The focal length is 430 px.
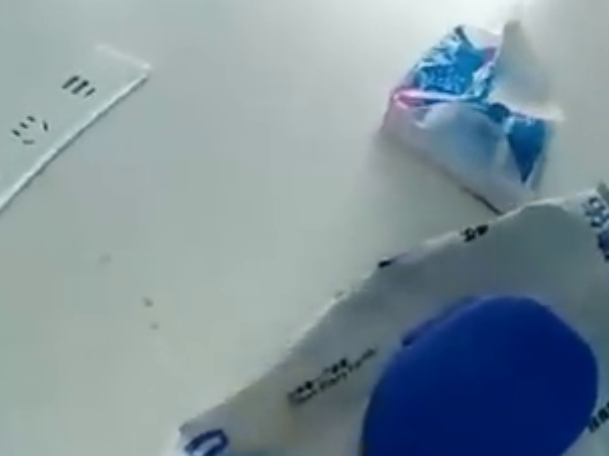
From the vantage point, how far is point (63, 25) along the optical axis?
279 millimetres

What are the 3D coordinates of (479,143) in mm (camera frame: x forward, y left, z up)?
(229, -100, 52)

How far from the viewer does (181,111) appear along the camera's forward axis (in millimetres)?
239

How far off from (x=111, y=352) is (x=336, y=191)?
13.7 centimetres

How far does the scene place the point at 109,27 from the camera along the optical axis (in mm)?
277

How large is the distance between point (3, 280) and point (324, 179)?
180mm

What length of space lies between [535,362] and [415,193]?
12.1 centimetres

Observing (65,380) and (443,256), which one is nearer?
(443,256)

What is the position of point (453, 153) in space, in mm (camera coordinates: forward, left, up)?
(235, -86, 46)

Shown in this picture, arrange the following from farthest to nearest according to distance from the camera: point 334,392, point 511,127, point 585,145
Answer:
point 585,145, point 511,127, point 334,392

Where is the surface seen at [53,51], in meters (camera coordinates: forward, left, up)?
(0.263, 0.183, 0.145)

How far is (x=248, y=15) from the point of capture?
0.289 meters

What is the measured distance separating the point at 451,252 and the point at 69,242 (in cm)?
17.9

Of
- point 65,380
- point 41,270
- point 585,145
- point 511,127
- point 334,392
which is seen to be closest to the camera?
point 334,392

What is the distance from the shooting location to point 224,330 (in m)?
0.184

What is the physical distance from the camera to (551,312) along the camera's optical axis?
0.446 feet

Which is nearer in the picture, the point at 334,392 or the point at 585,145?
the point at 334,392

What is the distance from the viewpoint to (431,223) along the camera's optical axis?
8.72 inches

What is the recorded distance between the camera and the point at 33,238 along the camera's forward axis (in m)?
0.195

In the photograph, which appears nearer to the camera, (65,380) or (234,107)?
(65,380)

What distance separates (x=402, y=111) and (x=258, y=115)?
0.084m

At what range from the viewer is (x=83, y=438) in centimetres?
15.4

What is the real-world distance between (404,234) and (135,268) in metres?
0.136
